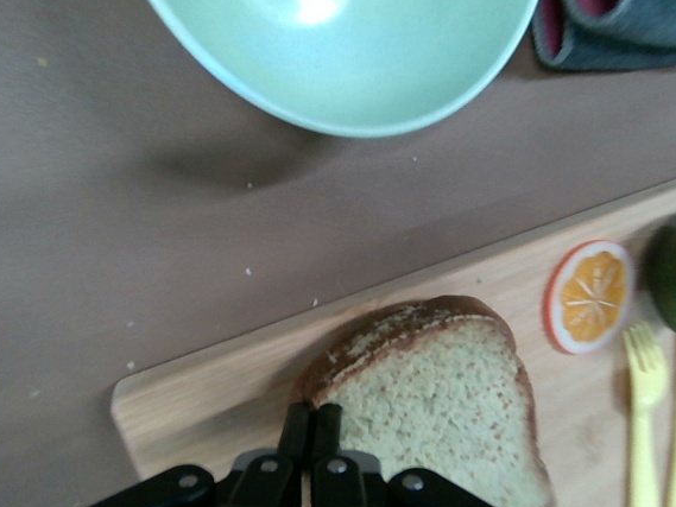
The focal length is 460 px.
* **the wooden cutting board at <202, 381> distance from viewpoint (cm):** 16.8
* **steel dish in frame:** No.
* **point <313, 171> camera depth (cm):** 18.0
